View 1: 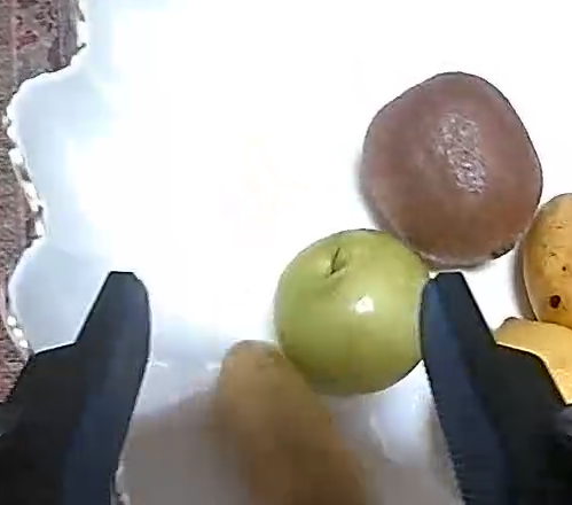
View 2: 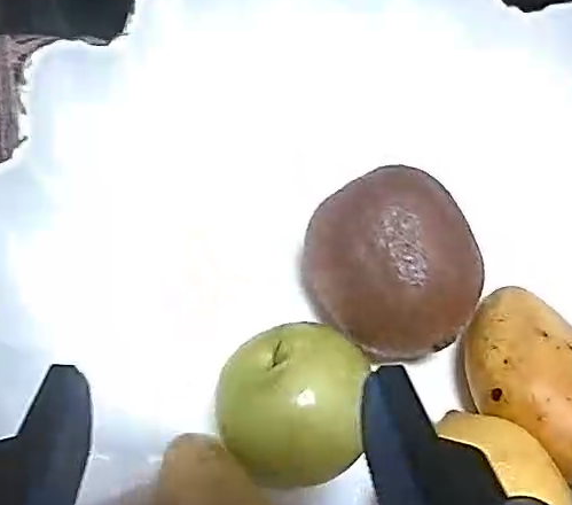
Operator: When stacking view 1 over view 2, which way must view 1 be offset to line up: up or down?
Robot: Down.
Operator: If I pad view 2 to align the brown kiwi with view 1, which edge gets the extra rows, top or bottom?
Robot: Bottom.
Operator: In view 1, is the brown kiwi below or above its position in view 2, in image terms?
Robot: Above.
